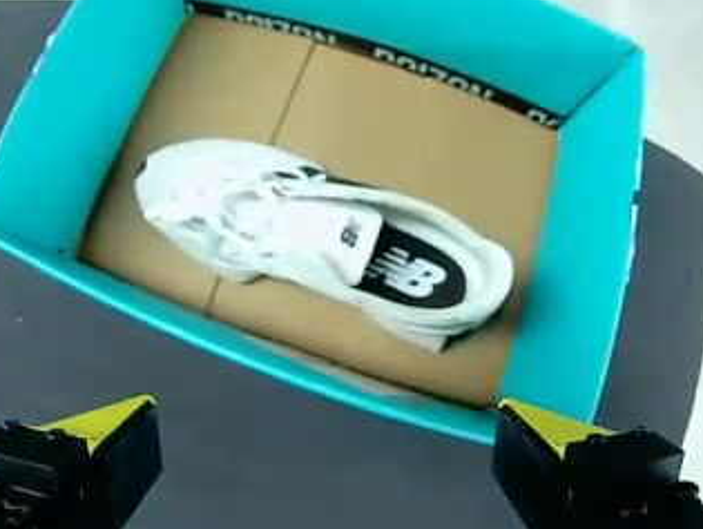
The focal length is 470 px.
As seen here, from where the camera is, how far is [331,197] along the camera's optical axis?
0.31 m

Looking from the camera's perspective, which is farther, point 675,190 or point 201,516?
point 675,190

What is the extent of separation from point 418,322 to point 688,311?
12.99 inches

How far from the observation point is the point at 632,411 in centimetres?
38.9

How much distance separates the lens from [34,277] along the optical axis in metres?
0.38

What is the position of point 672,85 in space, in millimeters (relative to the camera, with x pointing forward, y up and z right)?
(1303, 610, 1148)

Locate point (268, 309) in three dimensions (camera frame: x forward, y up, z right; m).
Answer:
(0.383, -0.037, -0.067)

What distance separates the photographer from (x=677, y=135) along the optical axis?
127.6cm

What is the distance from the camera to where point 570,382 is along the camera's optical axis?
0.885ft

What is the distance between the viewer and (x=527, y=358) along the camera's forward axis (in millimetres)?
347

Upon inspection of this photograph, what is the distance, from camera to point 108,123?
36.0 centimetres

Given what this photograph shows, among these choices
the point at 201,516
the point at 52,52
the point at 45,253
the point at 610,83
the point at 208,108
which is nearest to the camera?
the point at 52,52

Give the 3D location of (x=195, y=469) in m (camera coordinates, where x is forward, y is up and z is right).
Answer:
(0.367, -0.180, -0.133)

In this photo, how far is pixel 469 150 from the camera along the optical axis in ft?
1.33

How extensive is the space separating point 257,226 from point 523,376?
22.8cm

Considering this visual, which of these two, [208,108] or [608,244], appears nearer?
[608,244]

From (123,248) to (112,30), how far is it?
188 mm

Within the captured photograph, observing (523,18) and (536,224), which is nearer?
(523,18)

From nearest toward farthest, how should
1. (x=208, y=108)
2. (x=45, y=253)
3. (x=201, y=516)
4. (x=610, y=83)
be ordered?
(x=45, y=253), (x=610, y=83), (x=201, y=516), (x=208, y=108)

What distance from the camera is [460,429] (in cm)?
23.0

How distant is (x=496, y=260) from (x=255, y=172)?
6.77 inches

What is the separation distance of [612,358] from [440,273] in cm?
20.8

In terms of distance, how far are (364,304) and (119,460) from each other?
0.752 ft
